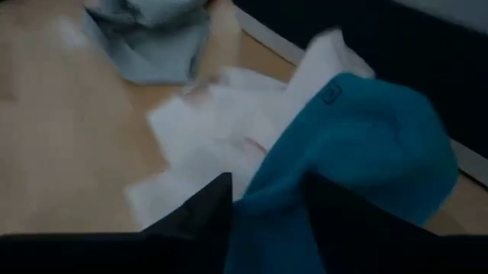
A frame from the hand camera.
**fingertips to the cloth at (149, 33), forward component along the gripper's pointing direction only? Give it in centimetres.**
17.4

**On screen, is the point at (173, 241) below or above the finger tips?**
below

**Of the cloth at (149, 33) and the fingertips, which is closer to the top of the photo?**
the cloth at (149, 33)

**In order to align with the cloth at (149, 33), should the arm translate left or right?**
left

